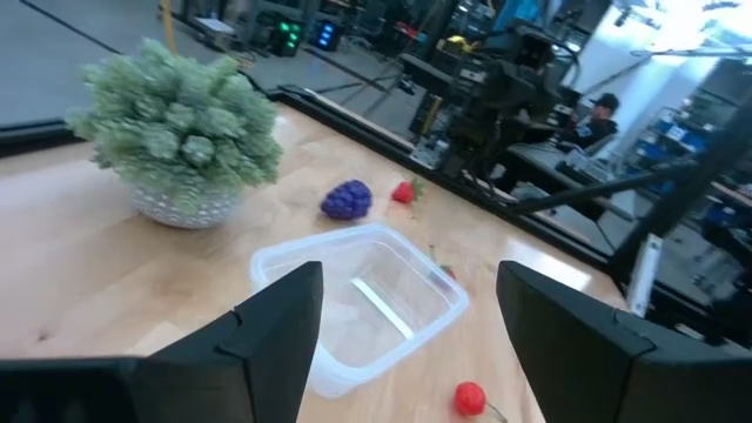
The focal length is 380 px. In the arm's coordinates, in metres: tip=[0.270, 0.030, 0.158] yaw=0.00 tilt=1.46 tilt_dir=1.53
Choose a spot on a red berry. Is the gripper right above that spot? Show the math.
Red berry: at (468, 394)
Spot straight below the gripper: below the image
Offset right in the image ≈ 0.130 m
Offset up in the image ≈ 0.111 m
Image right, in the arm's axes = (cos(yaw), sin(yaw)) = (cos(0.00), sin(0.00)) = (1.000, 0.000)
Image up, in the arm's axes = (-sin(yaw), cos(yaw)) = (0.000, 1.000)
Move = offset right * image right + offset up * image up = 0.130 * (1.000, 0.000) + 0.111 * (0.000, 1.000) = (0.130, 0.111) m
New position = tip + move = (0.270, 0.030) + (0.130, 0.111) = (0.400, 0.141) m
Distance to move = sqrt(0.130^2 + 0.111^2) = 0.171 m
Lined up (within 0.02 m)? 0.171 >= 0.02, so no
